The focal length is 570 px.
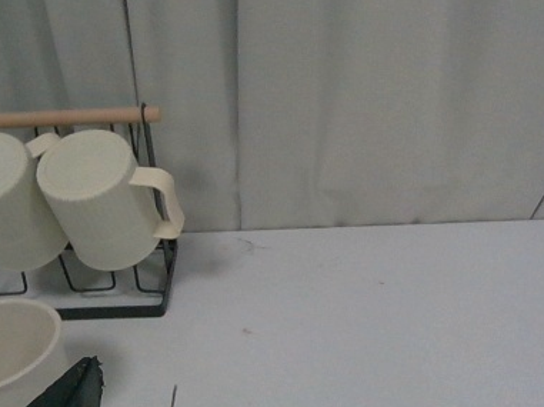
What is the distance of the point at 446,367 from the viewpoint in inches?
17.92

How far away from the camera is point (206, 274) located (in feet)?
1.902

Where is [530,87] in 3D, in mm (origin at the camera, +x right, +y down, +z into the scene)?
(248, -111, 553)

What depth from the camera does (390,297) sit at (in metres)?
0.539

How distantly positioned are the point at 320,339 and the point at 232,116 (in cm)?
23.1

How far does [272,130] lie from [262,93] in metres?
0.042

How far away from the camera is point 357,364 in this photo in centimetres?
46.0

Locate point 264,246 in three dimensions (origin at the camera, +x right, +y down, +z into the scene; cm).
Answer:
(-0.8, 4.8, 62.6)

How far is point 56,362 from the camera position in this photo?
36.1cm

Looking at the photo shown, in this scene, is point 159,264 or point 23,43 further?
point 159,264

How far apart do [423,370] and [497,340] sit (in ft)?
0.261

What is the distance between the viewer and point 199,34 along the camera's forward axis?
0.513 metres

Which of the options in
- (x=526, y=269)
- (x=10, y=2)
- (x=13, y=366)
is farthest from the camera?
(x=526, y=269)

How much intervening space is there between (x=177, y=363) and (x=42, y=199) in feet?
0.566

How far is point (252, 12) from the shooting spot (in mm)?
500

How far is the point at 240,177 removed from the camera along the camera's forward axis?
0.606 metres

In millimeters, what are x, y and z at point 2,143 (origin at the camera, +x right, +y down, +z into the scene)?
(-212, -47, 446)

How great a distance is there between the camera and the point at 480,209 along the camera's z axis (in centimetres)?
64.6

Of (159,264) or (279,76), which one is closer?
(279,76)

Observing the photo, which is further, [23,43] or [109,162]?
[23,43]

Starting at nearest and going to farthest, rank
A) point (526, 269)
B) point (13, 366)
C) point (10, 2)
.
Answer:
point (13, 366), point (10, 2), point (526, 269)

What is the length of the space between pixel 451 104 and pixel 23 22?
40.7 cm

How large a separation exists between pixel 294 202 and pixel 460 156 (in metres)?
0.181
